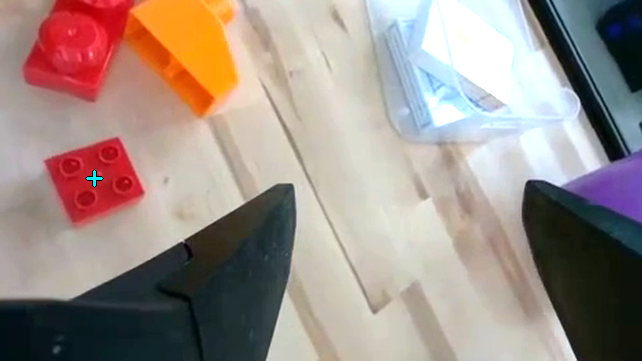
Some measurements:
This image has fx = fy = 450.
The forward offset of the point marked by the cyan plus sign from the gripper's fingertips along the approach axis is 8.7cm.
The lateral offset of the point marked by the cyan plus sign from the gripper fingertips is 14.1cm left.
